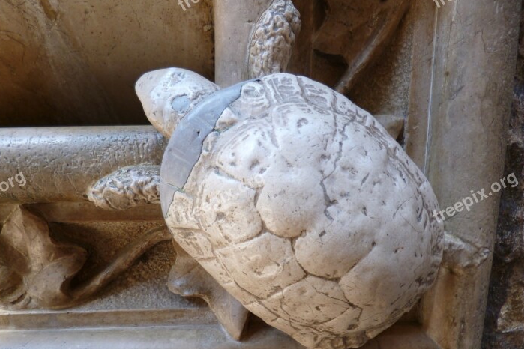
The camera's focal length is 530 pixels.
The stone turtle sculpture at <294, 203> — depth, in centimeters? The depth is 27.7 centimeters.
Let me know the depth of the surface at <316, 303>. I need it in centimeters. Around 29.0 centimeters.
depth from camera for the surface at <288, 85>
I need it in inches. The camera is 12.2 inches from the surface at <288, 85>.
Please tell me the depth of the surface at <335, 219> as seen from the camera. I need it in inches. 10.9 inches or so.
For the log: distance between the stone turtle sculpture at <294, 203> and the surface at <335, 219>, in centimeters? Around 2.4 centimeters.
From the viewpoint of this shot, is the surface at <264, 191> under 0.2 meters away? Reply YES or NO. NO.
